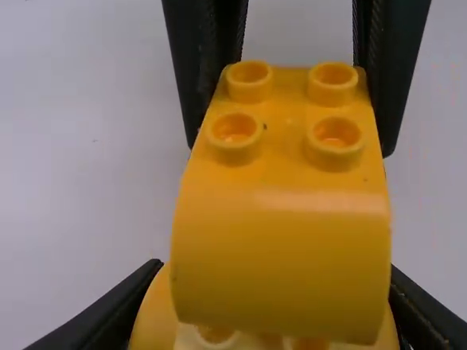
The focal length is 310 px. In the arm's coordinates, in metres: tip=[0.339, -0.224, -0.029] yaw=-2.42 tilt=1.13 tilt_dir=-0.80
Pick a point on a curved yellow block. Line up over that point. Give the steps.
Curved yellow block: at (281, 254)
Where the gripper would land: (262, 274)
Gap right in the picture ≈ 0.007 m
Gap up in the picture ≈ -0.014 m, ignoring height (the point only appears above the landing spot because of the viewpoint)
Picture right, in the arm's axes = (cos(yaw), sin(yaw)) = (cos(-2.42), sin(-2.42)) = (-0.751, -0.661)
Picture up, in the arm's axes = (-sin(yaw), cos(yaw)) = (0.661, -0.751)
Move = gap right × picture right + gap up × picture up = 0.007 × (-0.751, -0.661) + (-0.014) × (0.661, -0.751) = (-0.015, 0.006) m
Goal = tip + move = (0.339, -0.224) + (-0.015, 0.006) = (0.324, -0.218) m
Distance to move = √((-0.015)² + 0.006²) = 0.016 m
Lined up before the move (within 0.02 m)? 0.016 < 0.02, so yes
